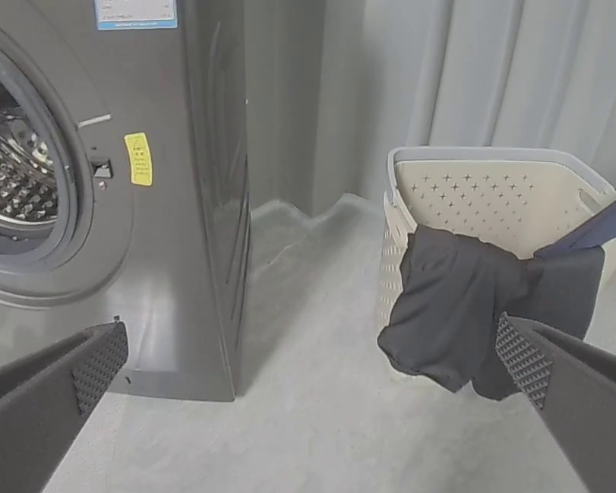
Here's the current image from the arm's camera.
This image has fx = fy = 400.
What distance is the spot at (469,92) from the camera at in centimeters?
Its depth is about 86.2 cm.

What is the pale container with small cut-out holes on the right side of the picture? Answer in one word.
Basket

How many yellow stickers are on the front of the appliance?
One

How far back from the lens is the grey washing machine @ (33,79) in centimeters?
Roughly 29.3 cm from the viewpoint.

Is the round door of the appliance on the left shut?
No, it's open

